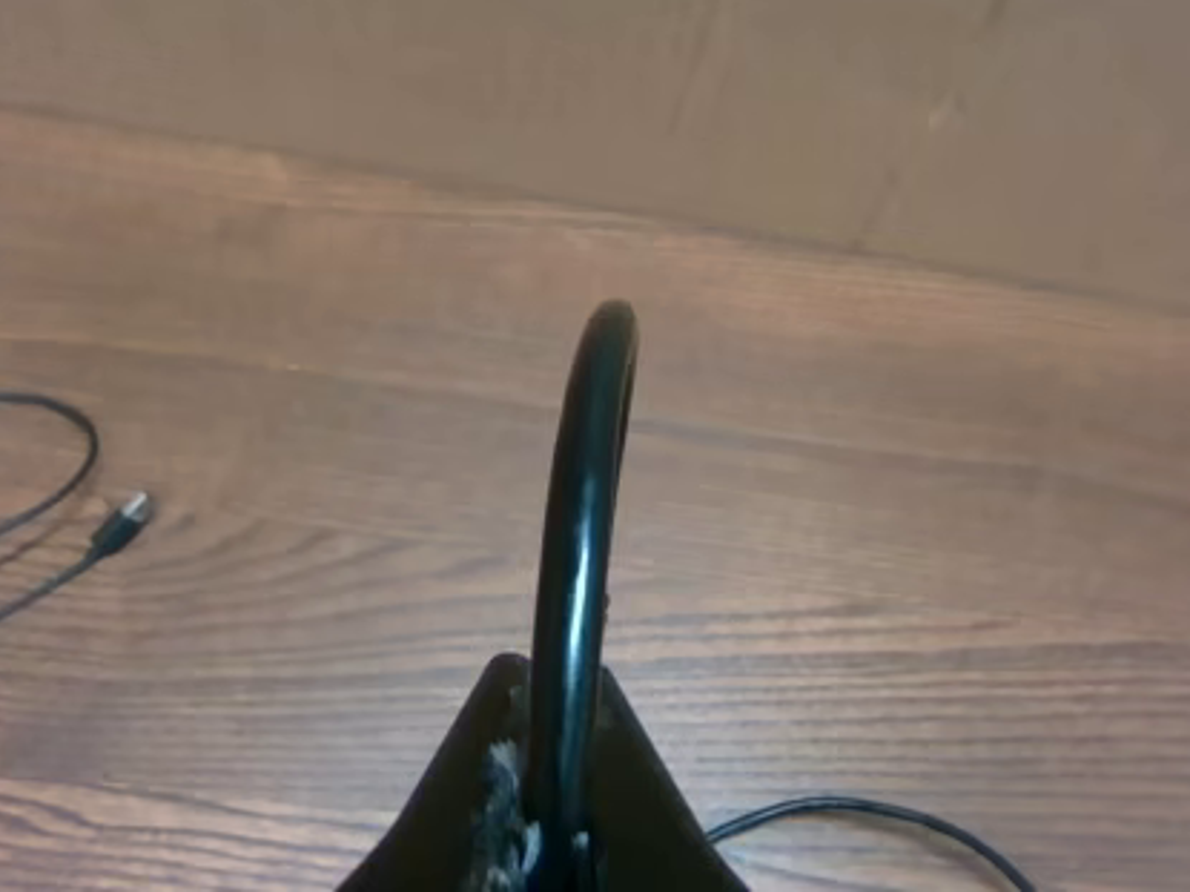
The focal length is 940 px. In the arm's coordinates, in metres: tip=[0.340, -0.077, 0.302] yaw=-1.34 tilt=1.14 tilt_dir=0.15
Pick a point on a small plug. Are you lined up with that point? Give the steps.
Small plug: pixel (124, 523)
Where the gripper would land if it went straight down: (554, 707)
Gap right in the image ≈ -0.142 m
Gap up in the image ≈ 0.174 m
Image right, in the arm's axes = (cos(yaw), sin(yaw)) = (cos(-1.34), sin(-1.34)) = (0.229, -0.973)
Image up, in the arm's axes = (-sin(yaw), cos(yaw)) = (0.973, 0.229)
Move = gap right × image right + gap up × image up = -0.142 × (0.229, -0.973) + 0.174 × (0.973, 0.229) = (0.137, 0.178) m
Target = tip + move = (0.340, -0.077) + (0.137, 0.178) = (0.477, 0.101) m
Length of the move = √(0.137² + 0.178²) = 0.225 m
Lined up (within 0.02 m)? 0.225 ≥ 0.02, so no
